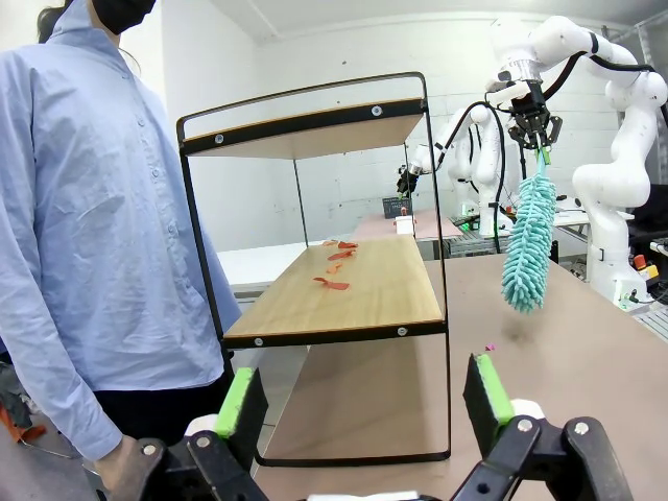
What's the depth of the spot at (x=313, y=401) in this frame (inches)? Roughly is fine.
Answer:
around 19 in
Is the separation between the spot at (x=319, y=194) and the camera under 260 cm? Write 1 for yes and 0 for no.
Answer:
0
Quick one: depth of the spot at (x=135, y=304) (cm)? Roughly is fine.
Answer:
around 46 cm
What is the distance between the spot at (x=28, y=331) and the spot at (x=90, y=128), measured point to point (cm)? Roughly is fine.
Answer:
around 26 cm
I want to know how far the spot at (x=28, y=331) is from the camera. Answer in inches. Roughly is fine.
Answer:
around 12 in
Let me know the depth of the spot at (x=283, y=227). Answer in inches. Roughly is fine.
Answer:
around 145 in
